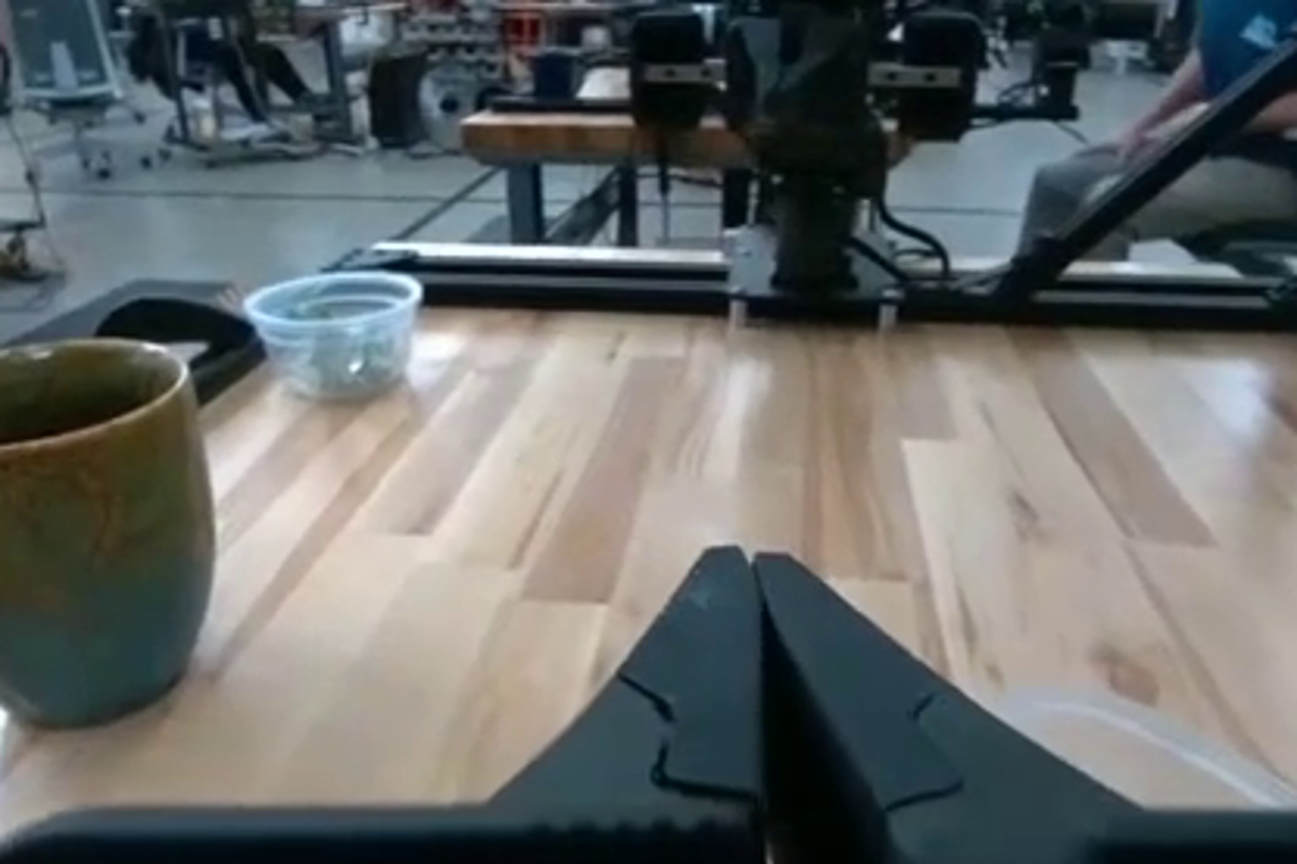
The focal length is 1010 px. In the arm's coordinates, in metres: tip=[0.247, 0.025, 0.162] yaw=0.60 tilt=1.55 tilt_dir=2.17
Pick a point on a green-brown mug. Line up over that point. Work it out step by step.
Green-brown mug: pixel (26, 453)
Spot straight below the gripper: below the picture
Error right in the picture ≈ -0.195 m
Error up in the picture ≈ 0.167 m
Picture right, in the arm's axes = (cos(yaw), sin(yaw)) = (cos(0.60), sin(0.60)) = (0.825, 0.565)
Picture up, in the arm's axes = (-sin(yaw), cos(yaw)) = (-0.565, 0.825)
Move = error right · picture right + error up · picture up = -0.195 · (0.825, 0.565) + 0.167 · (-0.565, 0.825) = (-0.255, 0.028) m
Goal = tip + move = (0.247, 0.025) + (-0.255, 0.028) = (-0.008, 0.053) m
Length of the move = √((-0.255)² + 0.028²) = 0.257 m
Lined up before the move (within 0.02 m)? 0.257 ≥ 0.02, so no
